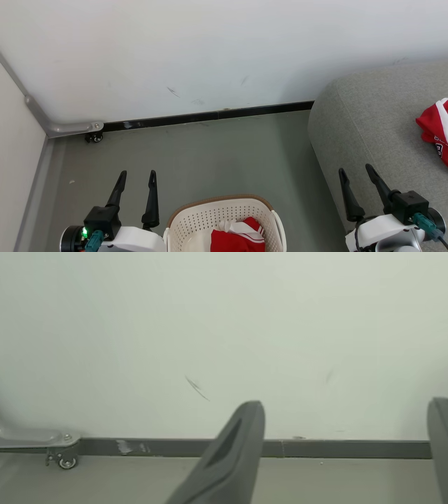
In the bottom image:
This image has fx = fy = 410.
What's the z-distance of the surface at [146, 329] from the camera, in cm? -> 84.5 cm
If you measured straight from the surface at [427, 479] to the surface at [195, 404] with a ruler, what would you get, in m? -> 0.504 m
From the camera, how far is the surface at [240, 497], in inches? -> 3.6 in
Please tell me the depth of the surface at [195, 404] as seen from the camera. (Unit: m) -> 0.909 m
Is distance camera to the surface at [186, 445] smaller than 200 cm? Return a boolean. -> True
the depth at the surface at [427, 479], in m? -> 0.750 m
